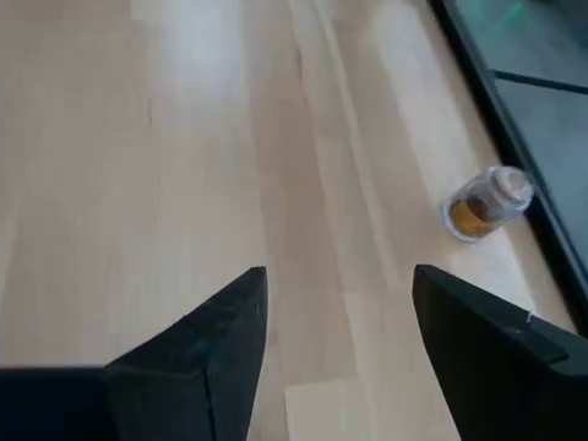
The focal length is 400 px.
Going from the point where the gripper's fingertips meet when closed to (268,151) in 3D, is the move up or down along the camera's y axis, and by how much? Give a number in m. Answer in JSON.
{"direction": "up", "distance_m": 0.070}

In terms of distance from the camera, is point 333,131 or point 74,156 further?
point 333,131

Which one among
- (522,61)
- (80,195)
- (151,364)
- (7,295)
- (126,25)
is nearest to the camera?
(151,364)

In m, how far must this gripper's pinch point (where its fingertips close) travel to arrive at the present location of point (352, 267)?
0.164

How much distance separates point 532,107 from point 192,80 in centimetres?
236.1

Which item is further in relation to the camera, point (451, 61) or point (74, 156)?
point (451, 61)

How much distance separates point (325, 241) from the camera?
0.899ft

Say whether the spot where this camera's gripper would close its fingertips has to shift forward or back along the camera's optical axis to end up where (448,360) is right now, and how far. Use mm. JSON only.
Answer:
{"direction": "back", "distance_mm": 25}

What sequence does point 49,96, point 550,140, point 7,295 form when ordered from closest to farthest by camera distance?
1. point 7,295
2. point 49,96
3. point 550,140

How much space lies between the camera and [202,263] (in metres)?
0.240

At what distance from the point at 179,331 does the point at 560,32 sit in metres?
3.532

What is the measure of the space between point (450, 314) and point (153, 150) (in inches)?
9.21

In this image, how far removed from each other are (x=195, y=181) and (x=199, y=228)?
35mm

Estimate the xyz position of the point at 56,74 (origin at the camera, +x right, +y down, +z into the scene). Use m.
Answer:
(-0.163, -0.101, 0.272)

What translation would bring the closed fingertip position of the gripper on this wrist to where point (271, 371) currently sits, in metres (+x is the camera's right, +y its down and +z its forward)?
(-0.024, 0.066, 0.113)

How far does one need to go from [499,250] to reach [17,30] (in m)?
0.398

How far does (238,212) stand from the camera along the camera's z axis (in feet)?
0.865

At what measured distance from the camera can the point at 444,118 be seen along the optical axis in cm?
38.3

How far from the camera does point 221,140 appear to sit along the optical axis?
288mm

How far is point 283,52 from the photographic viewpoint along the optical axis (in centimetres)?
35.7

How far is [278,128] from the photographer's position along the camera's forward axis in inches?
12.25

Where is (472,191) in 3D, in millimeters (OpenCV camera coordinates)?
(134, -22, 297)

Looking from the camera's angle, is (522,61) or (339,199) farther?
(522,61)

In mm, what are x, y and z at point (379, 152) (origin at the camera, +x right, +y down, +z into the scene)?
(71, -57, 333)

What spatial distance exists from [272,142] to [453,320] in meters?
0.240

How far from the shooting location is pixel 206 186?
266 millimetres

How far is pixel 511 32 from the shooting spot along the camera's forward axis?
8.247 ft
